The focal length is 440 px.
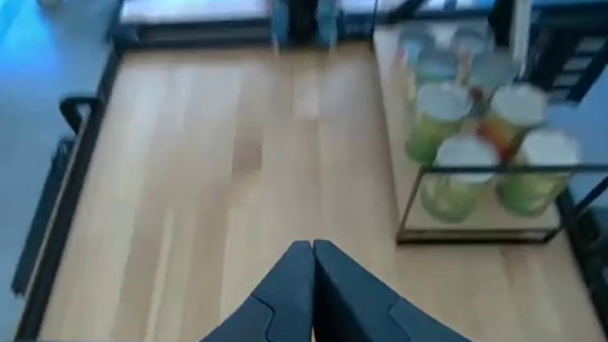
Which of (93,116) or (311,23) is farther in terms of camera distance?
(311,23)

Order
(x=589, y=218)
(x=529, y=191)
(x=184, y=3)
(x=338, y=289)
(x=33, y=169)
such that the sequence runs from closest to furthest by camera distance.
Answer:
(x=338, y=289)
(x=529, y=191)
(x=589, y=218)
(x=184, y=3)
(x=33, y=169)

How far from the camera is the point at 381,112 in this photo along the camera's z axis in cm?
76.1

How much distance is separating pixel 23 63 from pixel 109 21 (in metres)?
0.471

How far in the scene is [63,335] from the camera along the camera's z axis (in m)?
0.546

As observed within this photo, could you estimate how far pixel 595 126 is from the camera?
71.34 inches

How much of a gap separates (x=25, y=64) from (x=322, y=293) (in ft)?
8.075

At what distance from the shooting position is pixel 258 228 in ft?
2.088

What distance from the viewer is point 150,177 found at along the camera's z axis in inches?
27.13

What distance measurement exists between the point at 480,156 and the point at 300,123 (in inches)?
12.10

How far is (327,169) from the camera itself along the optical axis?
694 millimetres

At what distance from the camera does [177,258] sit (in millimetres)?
610

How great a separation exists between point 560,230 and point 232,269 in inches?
17.60

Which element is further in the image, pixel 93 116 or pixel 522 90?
pixel 93 116

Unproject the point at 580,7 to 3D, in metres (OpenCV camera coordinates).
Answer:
(0.527, -0.314, 0.894)

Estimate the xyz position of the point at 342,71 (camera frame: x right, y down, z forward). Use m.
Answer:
(0.069, -0.181, 0.820)

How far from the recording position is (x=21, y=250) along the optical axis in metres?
1.475

